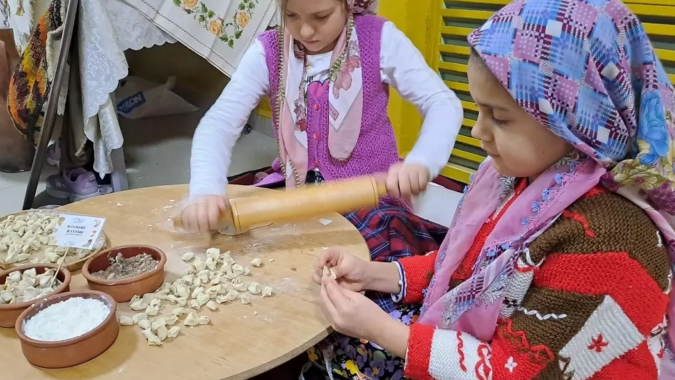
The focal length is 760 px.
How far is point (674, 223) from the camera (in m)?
1.02
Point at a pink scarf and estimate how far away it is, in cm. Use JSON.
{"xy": [342, 54], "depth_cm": 156.5}
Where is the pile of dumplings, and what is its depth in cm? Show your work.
Pixel: (194, 295)
Edge pixels: (121, 325), (262, 261)
Size in pixels = √((262 − 121)² + (325 − 261)²) = 155 px
Physical size ≈ 24.8 cm
Depth = focal length × physical size / size in pixels = 760 × 24.8 / 155 = 121.6 cm
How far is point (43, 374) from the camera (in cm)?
107.3
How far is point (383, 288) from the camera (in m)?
1.31
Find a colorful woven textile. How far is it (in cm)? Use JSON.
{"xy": [34, 75], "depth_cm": 223.9}
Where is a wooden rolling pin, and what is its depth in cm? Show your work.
Pixel: (301, 203)
Edge pixels: (180, 223), (384, 188)
Size in pixels = √((384 − 180)² + (223 − 188)²) = 207 px
Physical size ≈ 36.1 cm
Depth = focal length × physical size / size in pixels = 760 × 36.1 / 207 = 132.5 cm
